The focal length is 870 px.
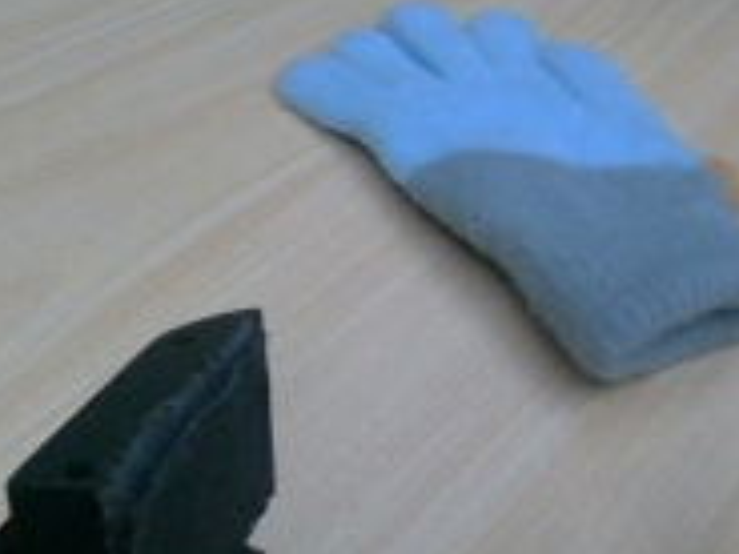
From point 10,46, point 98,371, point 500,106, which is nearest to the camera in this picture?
point 98,371

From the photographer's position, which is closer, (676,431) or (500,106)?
(676,431)

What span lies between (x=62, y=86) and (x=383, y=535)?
145mm

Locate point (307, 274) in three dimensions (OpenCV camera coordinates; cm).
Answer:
(-1.2, 0.0, 18.6)

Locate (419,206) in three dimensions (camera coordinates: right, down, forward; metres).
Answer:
(0.012, -0.016, 0.201)

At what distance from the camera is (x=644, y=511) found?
0.483 feet

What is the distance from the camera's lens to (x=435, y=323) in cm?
17.7

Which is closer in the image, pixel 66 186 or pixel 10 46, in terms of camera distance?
pixel 66 186

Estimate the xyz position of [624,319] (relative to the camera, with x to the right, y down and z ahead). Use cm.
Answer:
(4.7, 0.8, 15.4)

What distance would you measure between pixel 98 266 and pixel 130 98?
0.058m

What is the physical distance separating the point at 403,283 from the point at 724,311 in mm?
67

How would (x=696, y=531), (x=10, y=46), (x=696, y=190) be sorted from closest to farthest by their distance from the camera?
(x=696, y=531), (x=696, y=190), (x=10, y=46)

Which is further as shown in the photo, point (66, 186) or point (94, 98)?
point (94, 98)

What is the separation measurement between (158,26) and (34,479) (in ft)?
0.667

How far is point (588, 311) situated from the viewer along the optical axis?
156 millimetres

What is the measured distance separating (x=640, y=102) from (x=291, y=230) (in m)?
0.096

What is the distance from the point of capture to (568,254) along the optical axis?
0.544 ft

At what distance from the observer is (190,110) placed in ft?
0.734

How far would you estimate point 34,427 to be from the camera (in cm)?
15.9

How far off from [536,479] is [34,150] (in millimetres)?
136

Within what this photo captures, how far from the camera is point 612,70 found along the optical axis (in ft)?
0.743

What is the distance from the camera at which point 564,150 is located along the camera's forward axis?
20.0cm

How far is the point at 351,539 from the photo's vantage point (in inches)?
5.68
